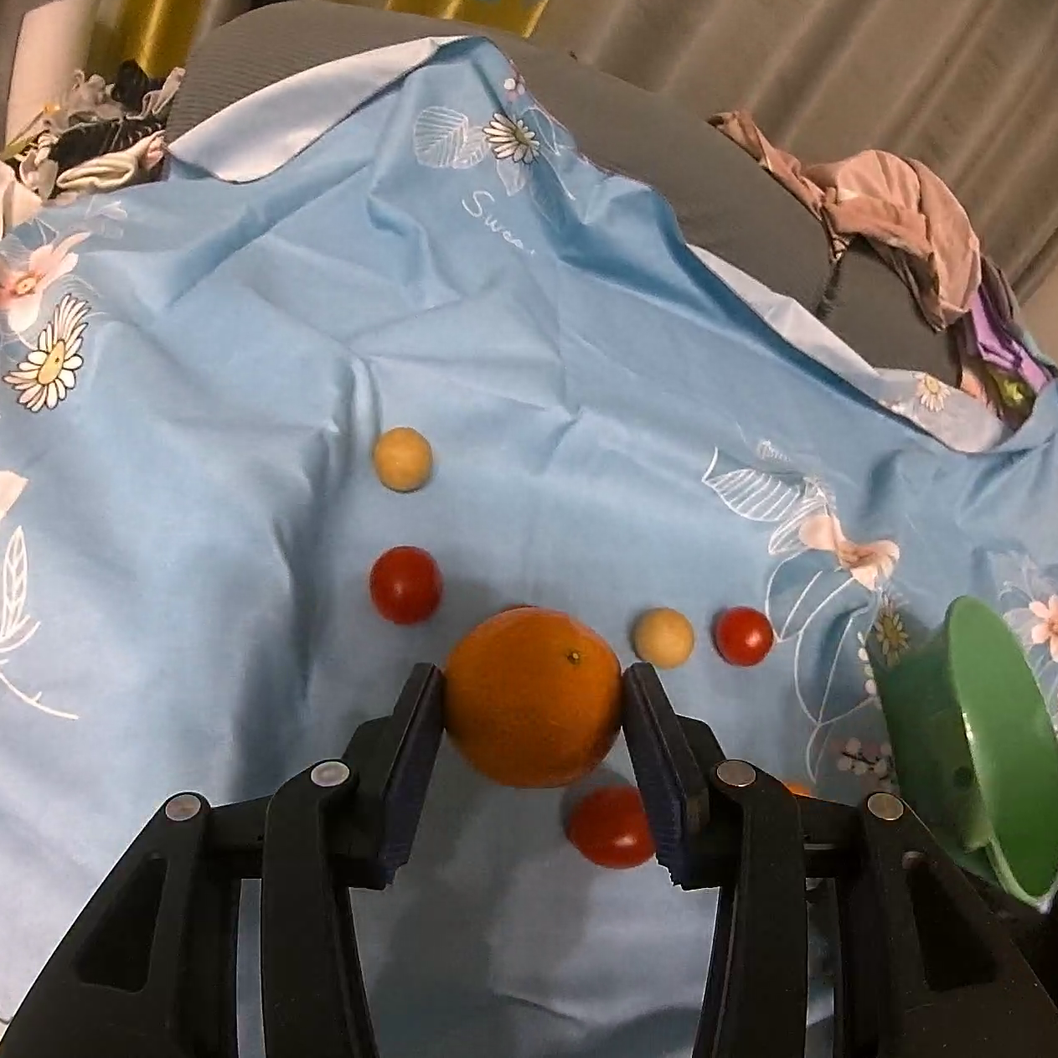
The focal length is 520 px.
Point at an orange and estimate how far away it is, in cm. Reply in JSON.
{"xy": [534, 681], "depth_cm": 10.2}
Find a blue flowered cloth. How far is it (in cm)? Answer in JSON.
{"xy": [133, 515], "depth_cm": 15.2}
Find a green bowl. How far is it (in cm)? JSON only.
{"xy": [967, 715], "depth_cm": 16.5}
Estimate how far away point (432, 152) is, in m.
0.345
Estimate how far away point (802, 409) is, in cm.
44.9
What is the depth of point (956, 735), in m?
0.163
